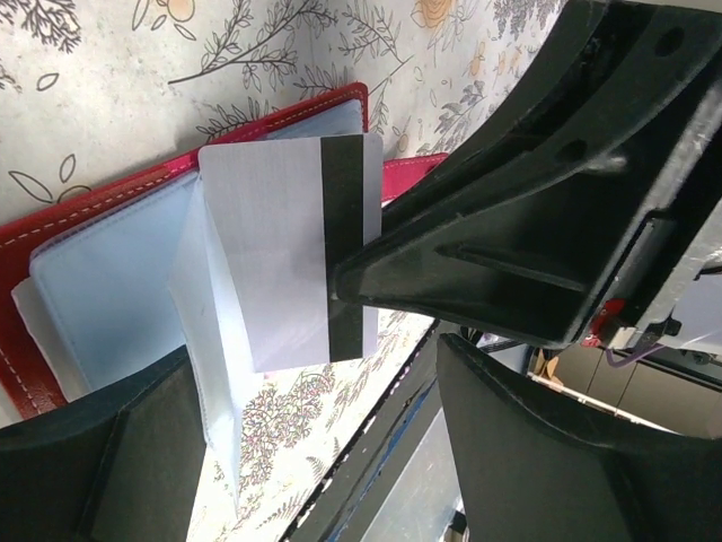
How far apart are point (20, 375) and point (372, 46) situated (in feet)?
0.57

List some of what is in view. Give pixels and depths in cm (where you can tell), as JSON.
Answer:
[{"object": "pale grey credit card", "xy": [275, 237], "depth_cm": 15.5}, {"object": "raised clear sleeve", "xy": [208, 340]}]

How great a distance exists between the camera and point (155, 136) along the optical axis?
0.13 meters

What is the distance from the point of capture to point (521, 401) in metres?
0.09

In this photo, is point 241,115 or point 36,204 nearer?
point 36,204

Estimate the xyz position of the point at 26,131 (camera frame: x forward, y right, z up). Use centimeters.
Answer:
(10.2, -7.3, 3.1)

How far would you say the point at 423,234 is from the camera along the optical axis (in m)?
0.15

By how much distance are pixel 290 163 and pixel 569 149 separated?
80 millimetres

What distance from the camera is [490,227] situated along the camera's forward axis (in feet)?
0.50

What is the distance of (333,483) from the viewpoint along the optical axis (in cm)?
31.1

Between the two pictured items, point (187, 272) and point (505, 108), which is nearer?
point (187, 272)

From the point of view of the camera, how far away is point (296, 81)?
170 mm

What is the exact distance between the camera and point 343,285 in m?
0.15

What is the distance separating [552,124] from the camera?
0.505 ft

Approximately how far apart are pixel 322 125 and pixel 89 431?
0.445ft

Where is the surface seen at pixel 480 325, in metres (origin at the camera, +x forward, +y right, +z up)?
(0.166, 0.040, -0.019)

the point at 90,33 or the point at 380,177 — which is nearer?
the point at 90,33

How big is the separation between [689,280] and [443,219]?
0.255 ft
